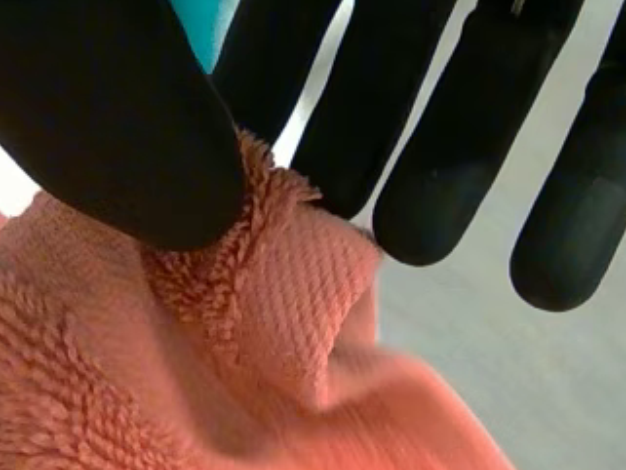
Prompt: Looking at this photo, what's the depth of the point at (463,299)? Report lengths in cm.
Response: 71.6

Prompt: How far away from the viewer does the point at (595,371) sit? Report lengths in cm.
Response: 62.8

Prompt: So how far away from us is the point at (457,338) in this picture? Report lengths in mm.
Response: 702

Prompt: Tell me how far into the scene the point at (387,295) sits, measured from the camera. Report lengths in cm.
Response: 75.6

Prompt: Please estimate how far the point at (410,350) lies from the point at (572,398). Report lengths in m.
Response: 0.156

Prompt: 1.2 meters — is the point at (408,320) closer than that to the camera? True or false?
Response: true

